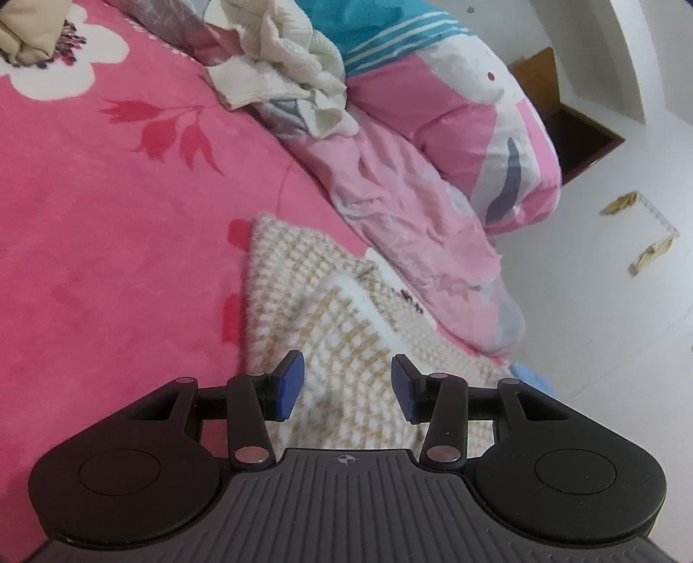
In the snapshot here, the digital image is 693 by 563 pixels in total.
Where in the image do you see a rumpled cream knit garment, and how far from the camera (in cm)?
(282, 65), 38.4 cm

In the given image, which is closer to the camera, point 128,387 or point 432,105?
point 128,387

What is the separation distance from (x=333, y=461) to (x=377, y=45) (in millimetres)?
654

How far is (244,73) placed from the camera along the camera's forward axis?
0.363 meters

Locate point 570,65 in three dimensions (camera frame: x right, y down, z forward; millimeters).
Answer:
(1836, -1812, 1715)

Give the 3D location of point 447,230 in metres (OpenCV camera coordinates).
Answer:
(0.201, -0.110, 0.624)

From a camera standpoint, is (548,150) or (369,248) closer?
(369,248)

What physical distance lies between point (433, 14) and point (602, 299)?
5.134ft

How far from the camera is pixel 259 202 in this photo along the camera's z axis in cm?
30.7

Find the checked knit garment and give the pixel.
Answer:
(329, 312)

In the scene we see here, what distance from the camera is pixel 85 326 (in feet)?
0.370

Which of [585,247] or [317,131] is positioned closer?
[317,131]

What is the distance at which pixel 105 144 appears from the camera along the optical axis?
0.565ft

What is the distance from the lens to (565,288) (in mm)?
1508

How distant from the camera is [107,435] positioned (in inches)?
2.20

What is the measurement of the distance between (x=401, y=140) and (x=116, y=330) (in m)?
0.621

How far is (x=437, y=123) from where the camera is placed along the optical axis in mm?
582

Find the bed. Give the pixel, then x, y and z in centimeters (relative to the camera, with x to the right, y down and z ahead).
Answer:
(108, 243), at (-13.5, -2.4, 14.6)

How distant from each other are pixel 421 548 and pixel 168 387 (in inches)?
3.28

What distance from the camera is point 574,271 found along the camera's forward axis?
150.7 centimetres
